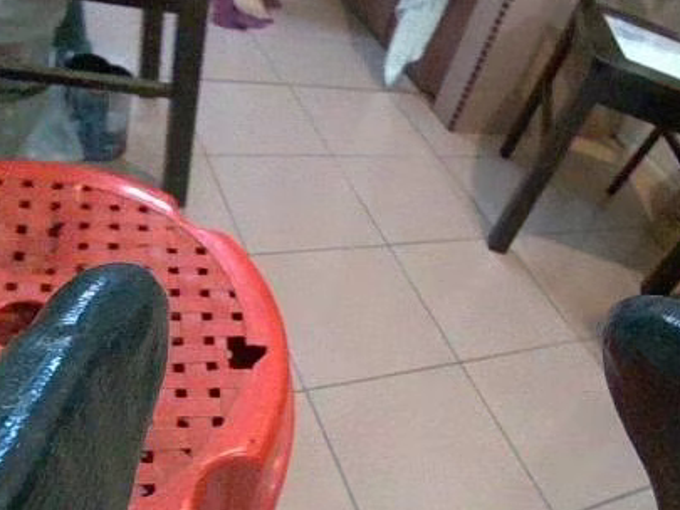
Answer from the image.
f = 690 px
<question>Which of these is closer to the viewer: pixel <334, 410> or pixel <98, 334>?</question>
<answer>pixel <98, 334></answer>
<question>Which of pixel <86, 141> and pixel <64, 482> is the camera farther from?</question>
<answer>pixel <86, 141></answer>
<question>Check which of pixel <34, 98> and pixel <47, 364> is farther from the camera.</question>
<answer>pixel <34, 98></answer>
